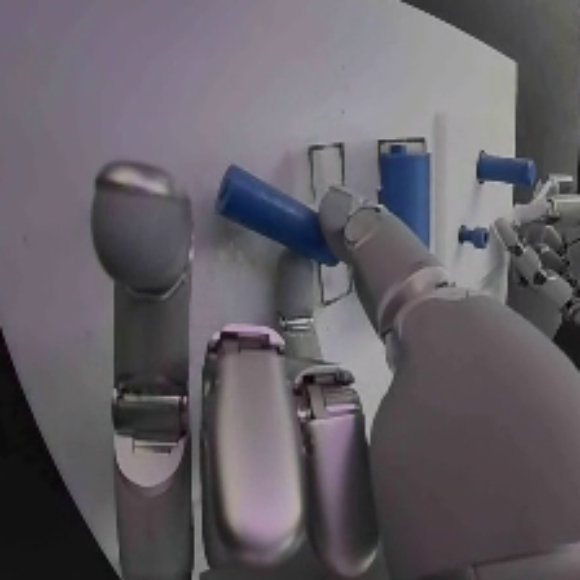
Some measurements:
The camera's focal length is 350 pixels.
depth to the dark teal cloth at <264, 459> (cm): not in frame
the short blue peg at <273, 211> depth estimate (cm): 12.3
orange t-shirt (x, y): not in frame
